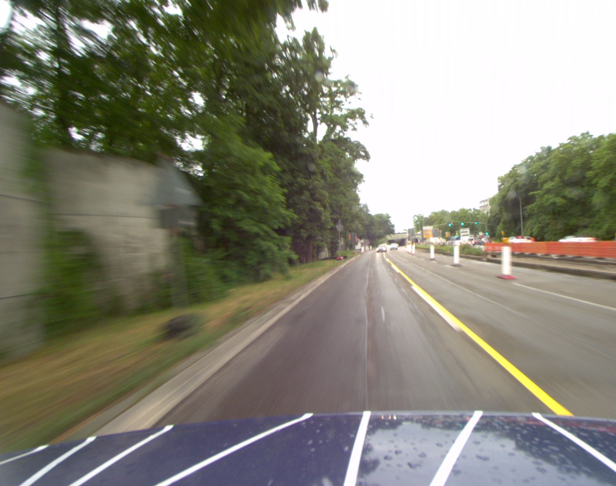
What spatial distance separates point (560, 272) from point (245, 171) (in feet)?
47.6

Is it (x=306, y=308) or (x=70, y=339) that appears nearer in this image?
(x=70, y=339)

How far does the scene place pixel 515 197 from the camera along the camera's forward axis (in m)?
61.5

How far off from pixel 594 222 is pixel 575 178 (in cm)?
721

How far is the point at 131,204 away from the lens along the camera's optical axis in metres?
9.32

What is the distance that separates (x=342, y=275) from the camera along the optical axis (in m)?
17.6

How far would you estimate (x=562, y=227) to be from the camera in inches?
1755

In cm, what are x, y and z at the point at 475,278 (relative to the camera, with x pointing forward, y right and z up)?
(1297, 727, -152)

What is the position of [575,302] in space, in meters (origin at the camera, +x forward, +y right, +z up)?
(7.07, 6.68, -1.48)

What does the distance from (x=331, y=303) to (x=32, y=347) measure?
6003mm

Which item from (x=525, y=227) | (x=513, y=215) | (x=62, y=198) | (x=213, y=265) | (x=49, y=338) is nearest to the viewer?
(x=49, y=338)

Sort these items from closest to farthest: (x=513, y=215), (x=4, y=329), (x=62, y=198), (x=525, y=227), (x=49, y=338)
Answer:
(x=4, y=329) < (x=49, y=338) < (x=62, y=198) < (x=525, y=227) < (x=513, y=215)

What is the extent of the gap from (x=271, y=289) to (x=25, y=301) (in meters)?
6.57

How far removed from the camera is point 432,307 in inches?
309

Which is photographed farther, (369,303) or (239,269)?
(239,269)

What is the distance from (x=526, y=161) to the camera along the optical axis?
54784mm

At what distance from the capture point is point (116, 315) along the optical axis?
28.2ft

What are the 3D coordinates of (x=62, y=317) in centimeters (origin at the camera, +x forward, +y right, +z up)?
(700, -435, -138)

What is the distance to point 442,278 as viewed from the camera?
44.9ft

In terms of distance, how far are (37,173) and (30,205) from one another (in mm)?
573

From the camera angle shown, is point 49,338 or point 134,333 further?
point 134,333

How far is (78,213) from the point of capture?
8425 mm

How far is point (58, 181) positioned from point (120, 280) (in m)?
2.48
